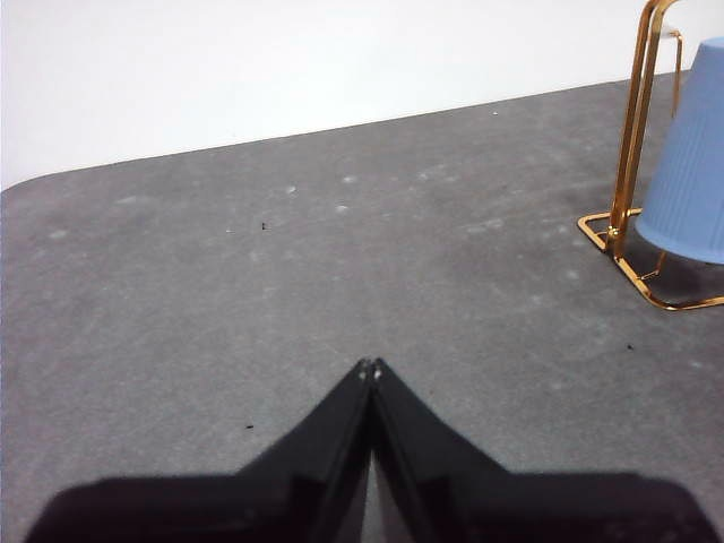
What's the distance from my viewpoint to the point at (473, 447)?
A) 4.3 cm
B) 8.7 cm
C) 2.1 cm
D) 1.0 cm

B) 8.7 cm

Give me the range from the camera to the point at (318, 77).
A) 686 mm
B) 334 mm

A) 686 mm

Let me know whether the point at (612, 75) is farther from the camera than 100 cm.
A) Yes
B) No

B) No

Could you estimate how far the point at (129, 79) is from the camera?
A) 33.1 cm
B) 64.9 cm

B) 64.9 cm

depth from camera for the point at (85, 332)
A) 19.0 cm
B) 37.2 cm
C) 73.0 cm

B) 37.2 cm

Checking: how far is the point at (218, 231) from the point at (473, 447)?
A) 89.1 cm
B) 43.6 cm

B) 43.6 cm

